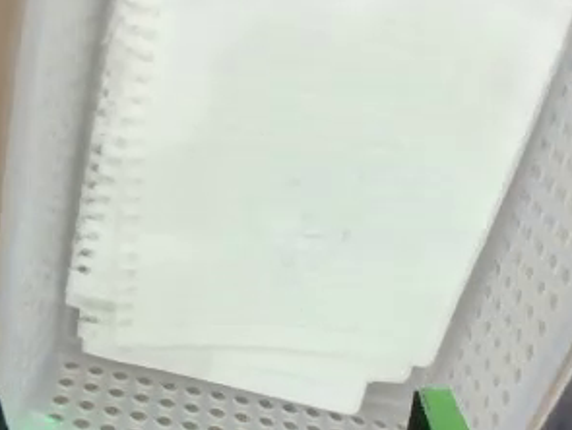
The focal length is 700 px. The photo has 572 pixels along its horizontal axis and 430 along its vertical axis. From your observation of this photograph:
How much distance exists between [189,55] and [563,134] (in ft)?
0.51

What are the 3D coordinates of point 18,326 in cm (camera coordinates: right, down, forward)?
(-10.2, 4.2, 25.3)

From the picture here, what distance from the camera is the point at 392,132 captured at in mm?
295

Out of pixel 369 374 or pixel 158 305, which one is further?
pixel 369 374

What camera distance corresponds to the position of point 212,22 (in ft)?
0.88

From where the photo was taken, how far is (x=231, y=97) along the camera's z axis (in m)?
0.28

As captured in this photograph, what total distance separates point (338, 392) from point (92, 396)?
0.391 ft

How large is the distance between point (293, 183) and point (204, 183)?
0.04 m

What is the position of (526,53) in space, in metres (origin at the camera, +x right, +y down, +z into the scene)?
(0.101, -0.069, 0.281)

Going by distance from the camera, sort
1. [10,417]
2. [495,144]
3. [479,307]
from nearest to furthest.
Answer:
[10,417], [495,144], [479,307]

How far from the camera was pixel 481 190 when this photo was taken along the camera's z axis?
1.005 ft

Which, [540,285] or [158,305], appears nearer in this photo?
[540,285]

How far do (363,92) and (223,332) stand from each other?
0.421 feet

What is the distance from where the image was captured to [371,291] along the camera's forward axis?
32.4 cm

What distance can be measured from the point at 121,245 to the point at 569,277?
0.19m

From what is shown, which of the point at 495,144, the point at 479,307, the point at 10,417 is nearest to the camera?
the point at 10,417

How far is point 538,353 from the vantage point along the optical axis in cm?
26.6

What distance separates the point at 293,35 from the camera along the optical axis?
0.902 ft

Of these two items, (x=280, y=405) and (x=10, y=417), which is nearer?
(x=10, y=417)

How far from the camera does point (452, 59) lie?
0.925 ft

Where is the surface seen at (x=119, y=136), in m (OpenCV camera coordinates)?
(-0.068, -0.032, 0.281)

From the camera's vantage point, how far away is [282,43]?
276 mm

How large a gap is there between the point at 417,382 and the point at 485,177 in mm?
112
